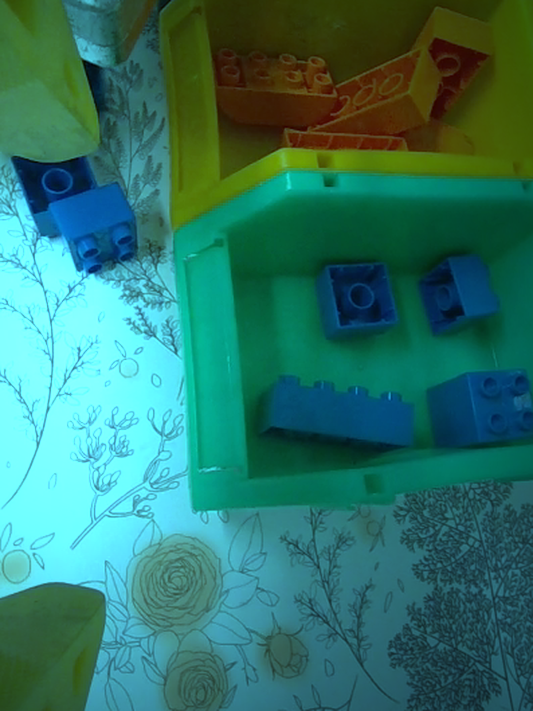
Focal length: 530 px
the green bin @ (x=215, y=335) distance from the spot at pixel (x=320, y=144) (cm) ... 11.6
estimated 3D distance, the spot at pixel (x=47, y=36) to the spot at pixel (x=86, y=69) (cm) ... 21.3
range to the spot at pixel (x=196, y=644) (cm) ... 21.7
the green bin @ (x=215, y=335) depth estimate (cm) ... 21.2
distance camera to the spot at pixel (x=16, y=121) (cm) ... 8.2
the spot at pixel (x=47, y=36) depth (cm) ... 7.3
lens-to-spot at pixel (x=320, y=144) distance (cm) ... 25.8
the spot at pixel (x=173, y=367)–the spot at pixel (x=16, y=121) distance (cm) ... 17.1
